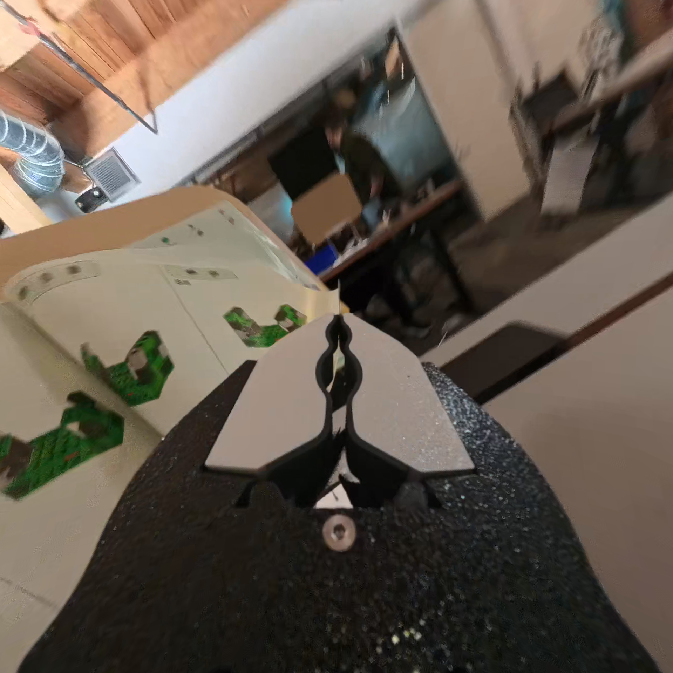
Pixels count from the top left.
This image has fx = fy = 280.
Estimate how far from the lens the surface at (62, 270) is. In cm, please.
Looks like 17.9 cm.
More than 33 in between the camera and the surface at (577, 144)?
yes
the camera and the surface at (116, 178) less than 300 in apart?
yes
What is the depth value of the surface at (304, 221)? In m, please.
Around 1.449 m.
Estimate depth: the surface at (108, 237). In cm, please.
22.1 cm from the camera.
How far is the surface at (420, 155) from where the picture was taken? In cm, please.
Depth: 353.1 cm.
